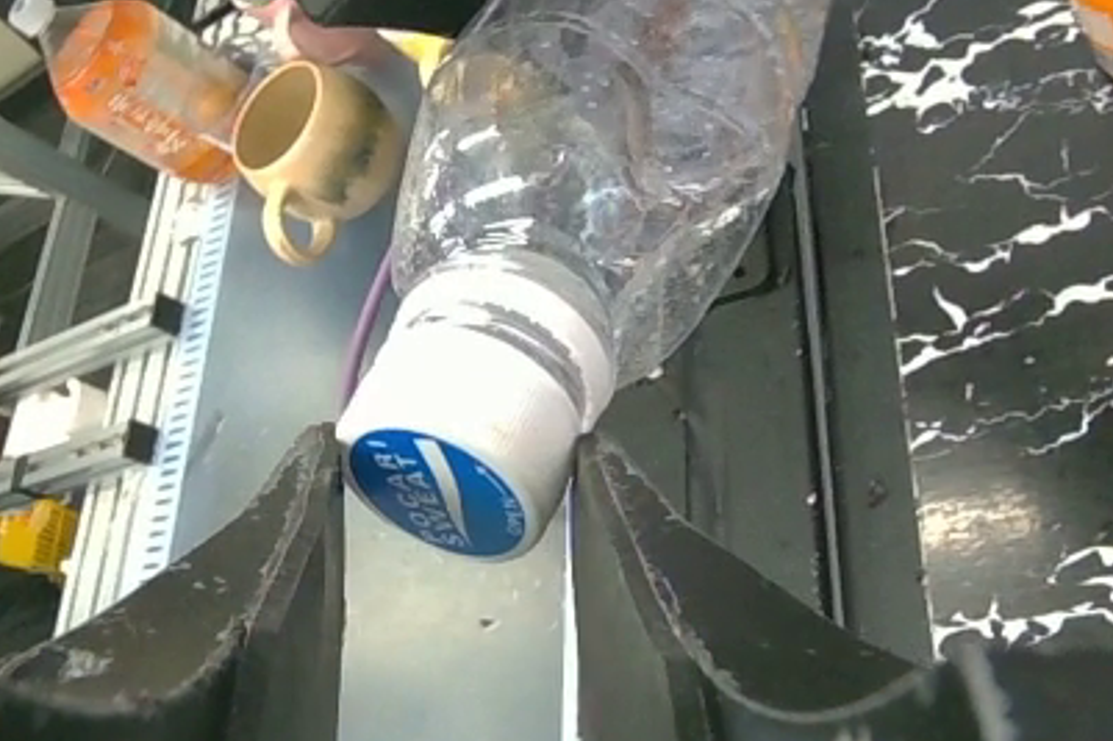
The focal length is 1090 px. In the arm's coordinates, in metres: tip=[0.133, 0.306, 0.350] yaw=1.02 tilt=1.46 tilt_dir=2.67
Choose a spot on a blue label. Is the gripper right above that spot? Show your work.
Blue label: at (423, 484)
Where the gripper would land: (467, 441)
Error right in the image ≈ 0.003 m
Error up in the image ≈ -0.010 m
Image right, in the arm's axes = (cos(yaw), sin(yaw)) = (cos(1.02), sin(1.02)) = (0.523, 0.852)
Image up, in the arm's axes = (-sin(yaw), cos(yaw)) = (-0.852, 0.523)
Move = error right × image right + error up × image up = 0.003 × (0.523, 0.852) + (-0.010) × (-0.852, 0.523) = (0.010, -0.003) m
Goal = tip + move = (0.133, 0.306) + (0.010, -0.003) = (0.143, 0.303) m
Distance to move = √(0.010² + (-0.003)²) = 0.010 m
Lined up (within 0.02 m)? 0.010 < 0.02, so yes
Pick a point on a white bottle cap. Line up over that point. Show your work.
White bottle cap: at (459, 428)
Where the gripper would land: (467, 441)
Error right in the image ≈ 0.011 m
Error up in the image ≈ -0.007 m
Image right, in the arm's axes = (cos(yaw), sin(yaw)) = (cos(1.02), sin(1.02)) = (0.523, 0.852)
Image up, in the arm's axes = (-sin(yaw), cos(yaw)) = (-0.852, 0.523)
Move = error right × image right + error up × image up = 0.011 × (0.523, 0.852) + (-0.007) × (-0.852, 0.523) = (0.012, 0.006) m
Goal = tip + move = (0.133, 0.306) + (0.012, 0.006) = (0.145, 0.312) m
Distance to move = √(0.012² + 0.006²) = 0.013 m
Lined up before the move (within 0.02 m)? 0.013 < 0.02, so yes
